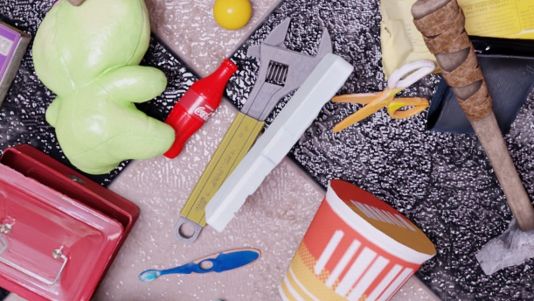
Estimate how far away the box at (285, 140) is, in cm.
78.7
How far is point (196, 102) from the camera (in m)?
0.819
